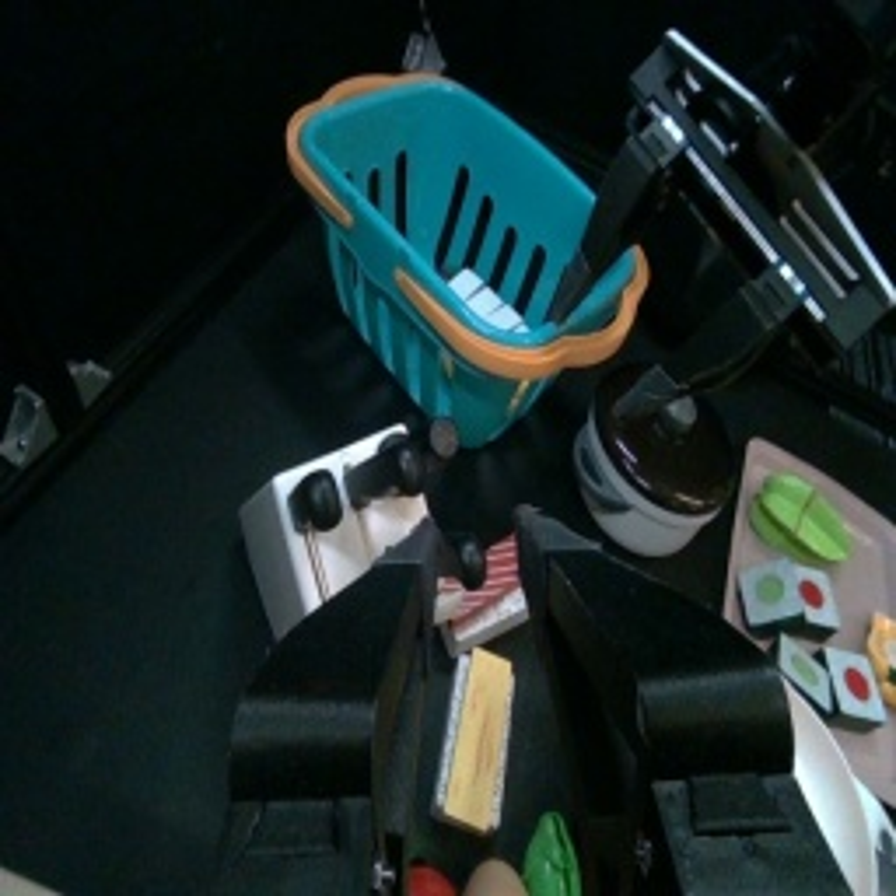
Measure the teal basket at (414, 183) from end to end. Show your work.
True span ~ 26.7 cm
Edge pixels: (335, 90), (562, 369)
Span in pixels = sqrt((562 - 335)**2 + (369 - 90)**2) = 360 px
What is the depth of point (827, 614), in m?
0.418
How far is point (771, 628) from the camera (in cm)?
40.4
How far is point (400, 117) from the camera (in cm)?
47.9
